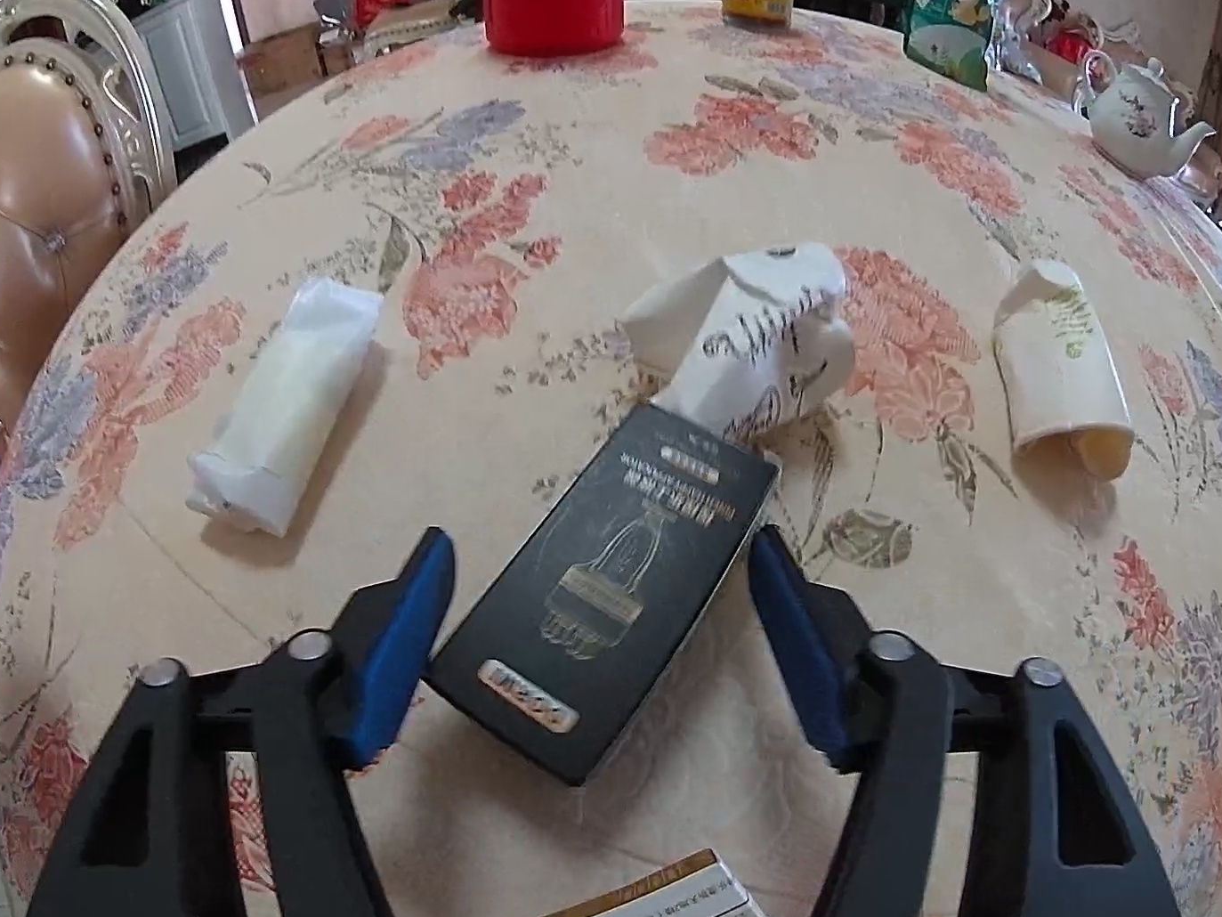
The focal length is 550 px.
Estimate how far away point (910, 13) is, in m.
0.500
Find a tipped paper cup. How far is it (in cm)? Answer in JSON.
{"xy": [1062, 374], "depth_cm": 15.2}
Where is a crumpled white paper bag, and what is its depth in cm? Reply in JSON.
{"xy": [759, 338], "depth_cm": 14.2}
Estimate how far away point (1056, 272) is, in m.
0.169
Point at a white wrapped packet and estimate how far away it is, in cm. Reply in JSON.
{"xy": [290, 401], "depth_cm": 15.6}
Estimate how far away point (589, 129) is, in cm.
32.5
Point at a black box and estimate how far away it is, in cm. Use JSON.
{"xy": [601, 580], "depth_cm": 10.6}
